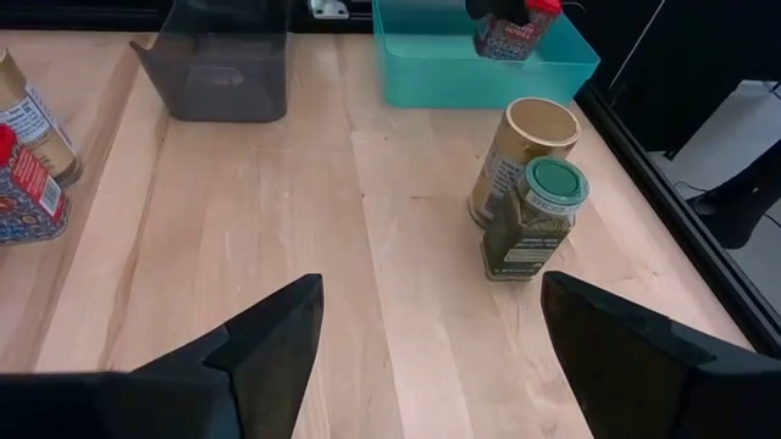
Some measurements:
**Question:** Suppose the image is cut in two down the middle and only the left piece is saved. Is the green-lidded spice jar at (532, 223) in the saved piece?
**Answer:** No

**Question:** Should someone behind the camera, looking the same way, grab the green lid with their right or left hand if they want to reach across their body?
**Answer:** Left

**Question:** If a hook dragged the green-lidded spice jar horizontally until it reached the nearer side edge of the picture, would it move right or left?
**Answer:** Right

